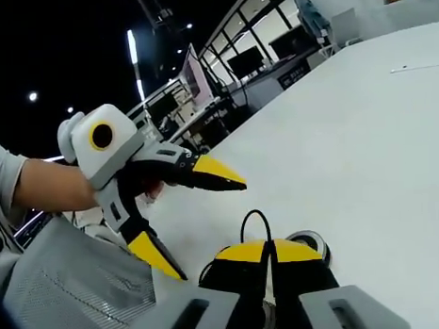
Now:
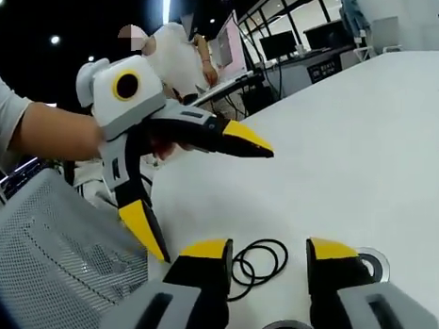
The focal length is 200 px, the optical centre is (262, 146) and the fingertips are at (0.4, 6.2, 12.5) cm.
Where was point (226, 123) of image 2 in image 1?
[196, 158]
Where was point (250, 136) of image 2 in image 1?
[218, 170]
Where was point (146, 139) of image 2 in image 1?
[137, 179]
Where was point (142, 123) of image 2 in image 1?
[126, 166]
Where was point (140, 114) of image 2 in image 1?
[122, 158]
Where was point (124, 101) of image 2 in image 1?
[104, 150]
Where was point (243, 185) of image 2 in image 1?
[235, 205]
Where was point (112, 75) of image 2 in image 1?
[87, 129]
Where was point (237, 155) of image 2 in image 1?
[213, 189]
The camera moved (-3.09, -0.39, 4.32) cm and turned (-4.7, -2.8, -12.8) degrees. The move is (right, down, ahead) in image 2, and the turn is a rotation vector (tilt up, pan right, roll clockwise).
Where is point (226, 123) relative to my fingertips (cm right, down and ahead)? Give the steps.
Same point in image 1: (196, 158)
Lens distortion: too large to triangulate
Depth by eye ≈ 18.5 cm
Right of the camera = (x - centre x) * depth / focal length = (226 - 262) * 18.5 / 200 = -3.3 cm
Down from the camera = (y - centre y) * depth / focal length = (123 - 146) * 18.5 / 200 = -2.1 cm
From the fingertips = (right, down, depth) - fingertips = (-3.3, -2.1, 18.5) - (0.4, 6.2, 12.5) = (-3.7, -8.3, 6.0) cm
Between the fingers? no
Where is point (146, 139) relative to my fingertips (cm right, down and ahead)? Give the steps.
Same point in image 1: (137, 179)
Lens distortion: too large to triangulate
Depth by eye ≈ 19.0 cm
Right of the camera ≈ -12.5 cm
Down from the camera ≈ -0.7 cm
From the fingertips = (right, down, depth) - fingertips = (-12.5, -0.7, 19.0) - (0.4, 6.2, 12.5) = (-12.9, -6.9, 6.5) cm
Between the fingers? no
